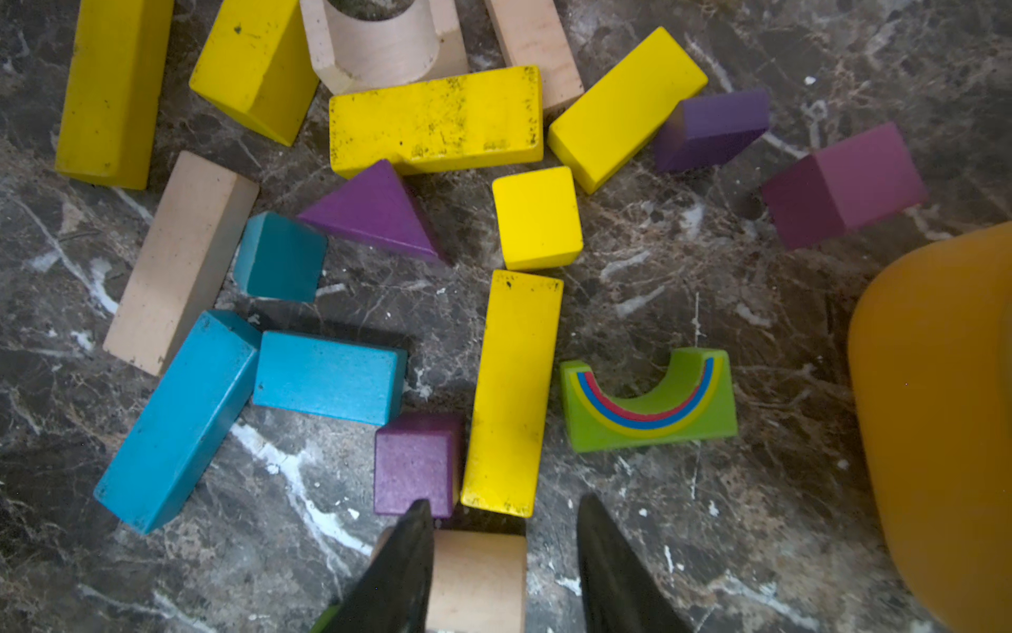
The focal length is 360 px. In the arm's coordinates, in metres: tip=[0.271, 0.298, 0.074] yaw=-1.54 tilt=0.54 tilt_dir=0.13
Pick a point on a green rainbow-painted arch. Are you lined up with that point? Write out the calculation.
Green rainbow-painted arch: pixel (649, 406)
Where the gripper would land: (513, 458)
Offset right in the image ≈ 0.052 m
Offset up in the image ≈ 0.021 m
Image right, in the arm's axes = (cos(yaw), sin(yaw)) = (cos(-1.54), sin(-1.54)) = (0.031, -1.000)
Image up, in the arm's axes = (-sin(yaw), cos(yaw)) = (1.000, 0.031)
Move = offset right × image right + offset up × image up = 0.052 × (0.031, -1.000) + 0.021 × (1.000, 0.031) = (0.023, -0.051) m
New position = tip + move = (0.271, 0.298) + (0.023, -0.051) = (0.294, 0.247) m
Length of the move = √(0.023² + (-0.051)²) = 0.056 m
Lined up (within 0.02 m)? 0.056 ≥ 0.02, so no
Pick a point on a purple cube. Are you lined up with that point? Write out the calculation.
Purple cube: pixel (415, 463)
Where the gripper would land: (513, 458)
Offset right in the image ≈ -0.035 m
Offset up in the image ≈ 0.002 m
Image right, in the arm's axes = (cos(yaw), sin(yaw)) = (cos(-1.54), sin(-1.54)) = (0.031, -1.000)
Image up, in the arm's axes = (-sin(yaw), cos(yaw)) = (1.000, 0.031)
Move = offset right × image right + offset up × image up = -0.035 × (0.031, -1.000) + 0.002 × (1.000, 0.031) = (0.001, 0.035) m
New position = tip + move = (0.271, 0.298) + (0.001, 0.035) = (0.272, 0.333) m
Length of the move = √(0.001² + 0.035²) = 0.035 m
Lined up (within 0.02 m)? 0.035 ≥ 0.02, so no
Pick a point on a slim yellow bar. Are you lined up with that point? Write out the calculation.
Slim yellow bar: pixel (511, 391)
Where the gripper would land: (513, 458)
Offset right in the image ≈ 0.000 m
Offset up in the image ≈ 0.025 m
Image right, in the arm's axes = (cos(yaw), sin(yaw)) = (cos(-1.54), sin(-1.54)) = (0.031, -1.000)
Image up, in the arm's axes = (-sin(yaw), cos(yaw)) = (1.000, 0.031)
Move = offset right × image right + offset up × image up = 0.000 × (0.031, -1.000) + 0.025 × (1.000, 0.031) = (0.025, 0.001) m
New position = tip + move = (0.271, 0.298) + (0.025, 0.001) = (0.296, 0.299) m
Length of the move = √(0.025² + 0.001²) = 0.025 m
Lined up (within 0.02 m)? 0.025 ≥ 0.02, so no
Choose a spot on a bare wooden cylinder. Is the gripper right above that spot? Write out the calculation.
Bare wooden cylinder: pixel (477, 581)
Where the gripper would land: (513, 458)
Offset right in the image ≈ -0.012 m
Offset up in the image ≈ -0.038 m
Image right, in the arm's axes = (cos(yaw), sin(yaw)) = (cos(-1.54), sin(-1.54)) = (0.031, -1.000)
Image up, in the arm's axes = (-sin(yaw), cos(yaw)) = (1.000, 0.031)
Move = offset right × image right + offset up × image up = -0.012 × (0.031, -1.000) + (-0.038) × (1.000, 0.031) = (-0.038, 0.011) m
New position = tip + move = (0.271, 0.298) + (-0.038, 0.011) = (0.233, 0.309) m
Length of the move = √((-0.038)² + 0.011²) = 0.040 m
Lined up (within 0.02 m)? 0.040 ≥ 0.02, so no
